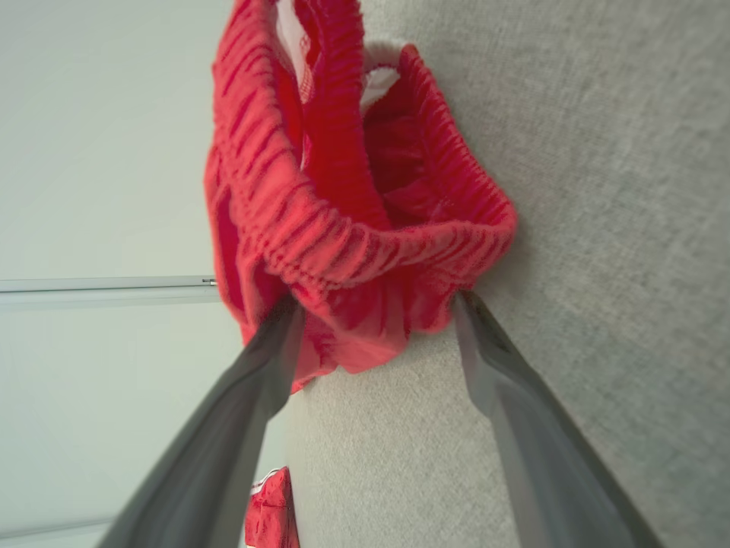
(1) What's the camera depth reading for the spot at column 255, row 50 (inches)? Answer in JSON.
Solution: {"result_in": 3.1}
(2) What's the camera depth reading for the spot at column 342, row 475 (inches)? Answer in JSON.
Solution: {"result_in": 8.9}
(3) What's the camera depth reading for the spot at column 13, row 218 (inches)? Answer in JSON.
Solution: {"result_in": 23.3}
